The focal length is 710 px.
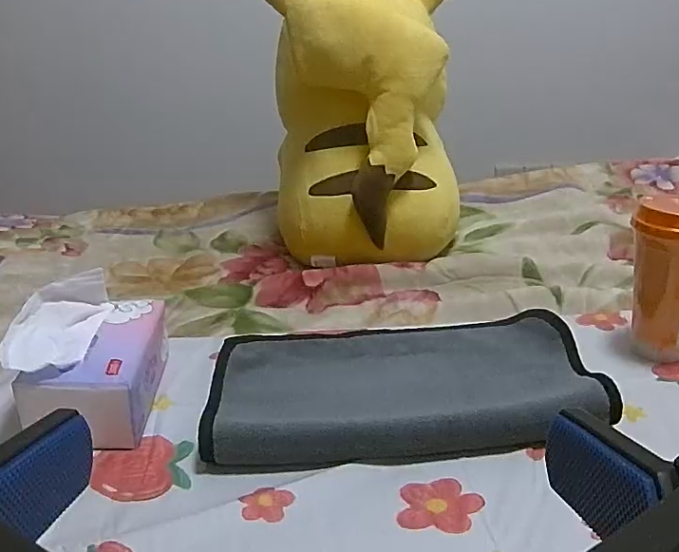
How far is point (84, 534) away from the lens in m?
0.404

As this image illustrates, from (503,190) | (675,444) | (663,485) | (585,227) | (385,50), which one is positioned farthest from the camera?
(503,190)

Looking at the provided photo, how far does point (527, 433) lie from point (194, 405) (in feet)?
0.859

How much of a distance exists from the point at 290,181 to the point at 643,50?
57.83 inches

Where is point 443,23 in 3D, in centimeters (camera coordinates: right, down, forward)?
(28.4, -68.5, 182.6)

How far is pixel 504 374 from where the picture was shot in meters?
0.568

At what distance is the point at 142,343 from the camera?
54.0 centimetres

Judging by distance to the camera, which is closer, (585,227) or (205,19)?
(585,227)

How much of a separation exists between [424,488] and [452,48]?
161.6 centimetres

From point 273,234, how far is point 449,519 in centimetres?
65.5

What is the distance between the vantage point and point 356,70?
81.0cm

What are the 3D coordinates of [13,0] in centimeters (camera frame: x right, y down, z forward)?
(-88.8, -74.6, 167.6)

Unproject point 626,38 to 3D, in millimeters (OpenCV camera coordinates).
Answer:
(844, -688, 1869)

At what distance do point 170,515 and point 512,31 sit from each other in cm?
174.7

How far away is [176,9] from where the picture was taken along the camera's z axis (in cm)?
174.1

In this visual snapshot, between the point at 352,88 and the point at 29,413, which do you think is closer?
the point at 29,413

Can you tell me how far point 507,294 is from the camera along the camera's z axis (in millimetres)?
795

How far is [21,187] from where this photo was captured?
1.864 metres

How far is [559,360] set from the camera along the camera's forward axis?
1.910 ft

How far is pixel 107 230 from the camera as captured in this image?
41.90 inches

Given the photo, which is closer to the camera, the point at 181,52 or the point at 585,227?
the point at 585,227

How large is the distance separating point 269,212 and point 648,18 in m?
1.433

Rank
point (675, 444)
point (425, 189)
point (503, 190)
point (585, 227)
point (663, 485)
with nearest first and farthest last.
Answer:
point (663, 485), point (675, 444), point (425, 189), point (585, 227), point (503, 190)
